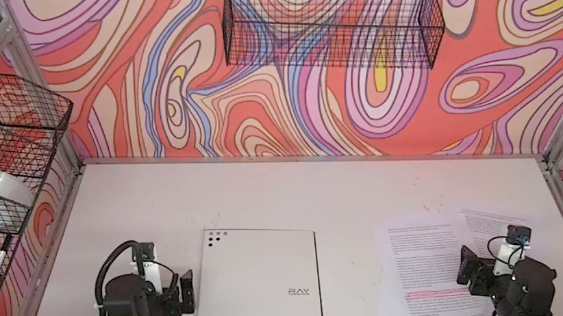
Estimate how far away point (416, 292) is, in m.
1.003
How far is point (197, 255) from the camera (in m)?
1.047
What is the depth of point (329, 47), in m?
1.069
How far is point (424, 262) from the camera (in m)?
1.044
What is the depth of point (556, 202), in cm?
117.5
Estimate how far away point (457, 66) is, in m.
1.105
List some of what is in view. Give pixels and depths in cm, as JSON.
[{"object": "white black lever arch folder", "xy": [259, 298], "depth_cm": 99.6}]
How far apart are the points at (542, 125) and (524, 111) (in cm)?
7.5
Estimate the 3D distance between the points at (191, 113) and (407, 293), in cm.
63.7
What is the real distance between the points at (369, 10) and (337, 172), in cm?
41.3
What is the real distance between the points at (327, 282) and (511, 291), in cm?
35.8
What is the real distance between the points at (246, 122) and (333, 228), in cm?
33.6
